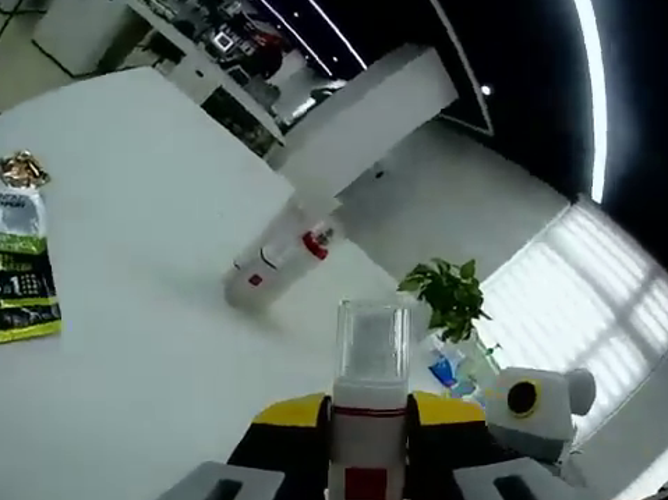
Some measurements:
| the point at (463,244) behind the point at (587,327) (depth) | 1.03 m |
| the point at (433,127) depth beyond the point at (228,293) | 3.39 m |
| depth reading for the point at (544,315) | 1.96 m |
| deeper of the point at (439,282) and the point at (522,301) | the point at (522,301) |
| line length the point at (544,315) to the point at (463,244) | 1.06 m |
